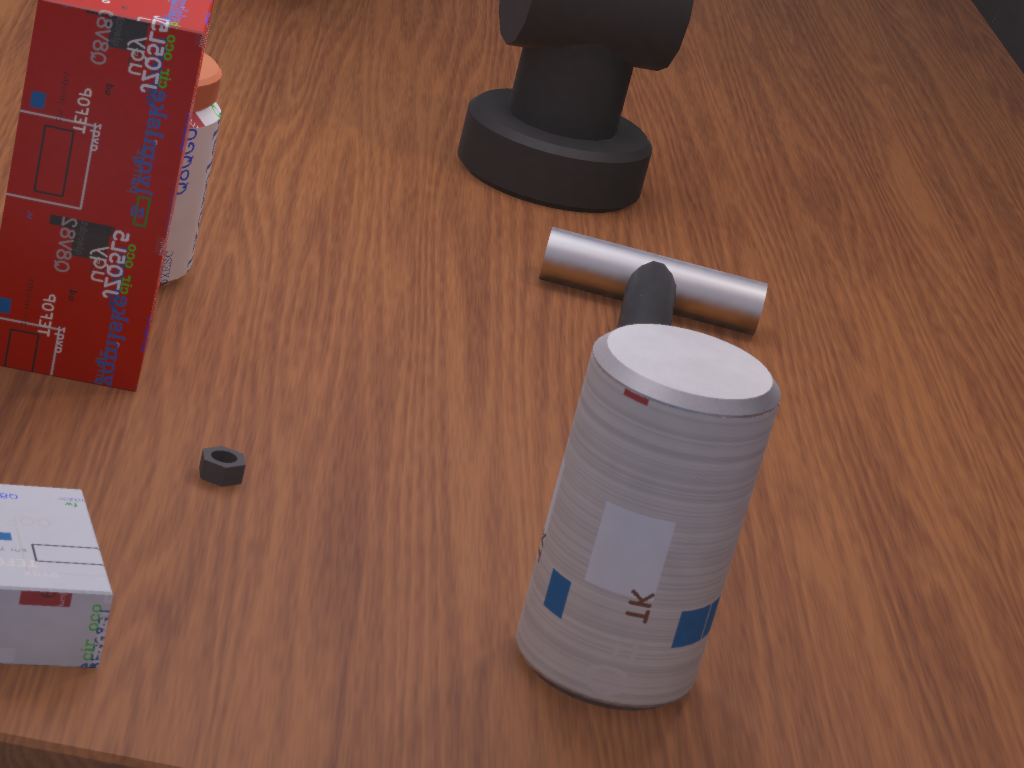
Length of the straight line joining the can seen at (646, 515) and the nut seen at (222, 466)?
The distance is about 0.19m.
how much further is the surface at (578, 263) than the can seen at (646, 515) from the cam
Around 0.39m, I think.
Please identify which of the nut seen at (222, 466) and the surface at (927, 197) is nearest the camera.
Pretty sure it's the nut seen at (222, 466).
